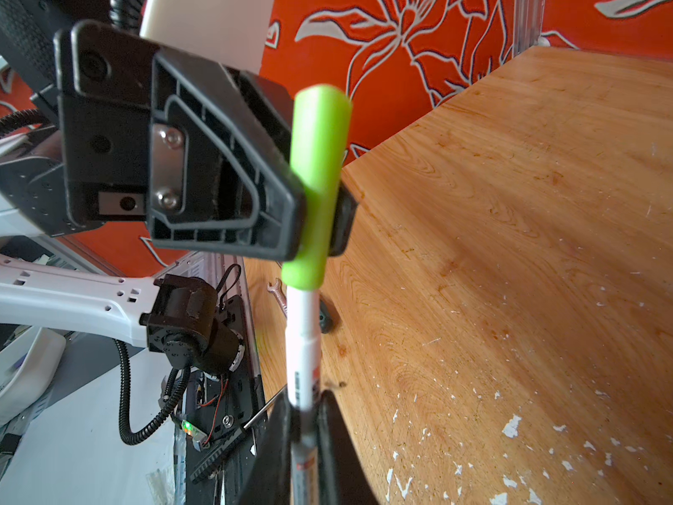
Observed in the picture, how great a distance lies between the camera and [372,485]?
10.88 inches

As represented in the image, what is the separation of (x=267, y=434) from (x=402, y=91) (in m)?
0.676

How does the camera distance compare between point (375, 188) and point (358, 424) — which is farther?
point (375, 188)

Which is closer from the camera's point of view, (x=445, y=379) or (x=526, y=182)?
(x=445, y=379)

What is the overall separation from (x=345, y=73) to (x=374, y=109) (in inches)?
3.94

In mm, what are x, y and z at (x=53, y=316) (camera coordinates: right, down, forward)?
(-295, 63, 264)

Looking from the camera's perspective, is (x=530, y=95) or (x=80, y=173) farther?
(x=530, y=95)

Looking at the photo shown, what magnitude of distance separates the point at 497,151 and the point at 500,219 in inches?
5.38

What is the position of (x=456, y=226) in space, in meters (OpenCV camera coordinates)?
(0.165, -0.035, 0.418)

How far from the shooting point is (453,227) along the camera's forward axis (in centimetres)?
41.8

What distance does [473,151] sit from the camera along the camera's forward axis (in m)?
0.495

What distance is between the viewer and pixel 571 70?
525 mm

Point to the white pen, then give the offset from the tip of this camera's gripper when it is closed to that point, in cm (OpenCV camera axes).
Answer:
[303,341], offset (0.2, -2.5, -1.7)

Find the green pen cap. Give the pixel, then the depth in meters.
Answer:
(319, 144), 0.059 meters

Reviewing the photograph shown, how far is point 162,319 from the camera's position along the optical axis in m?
0.292

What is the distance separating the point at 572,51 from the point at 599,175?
1.040 ft

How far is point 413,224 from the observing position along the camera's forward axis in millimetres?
449

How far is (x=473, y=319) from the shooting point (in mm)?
336

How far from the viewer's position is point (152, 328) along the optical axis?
0.287m
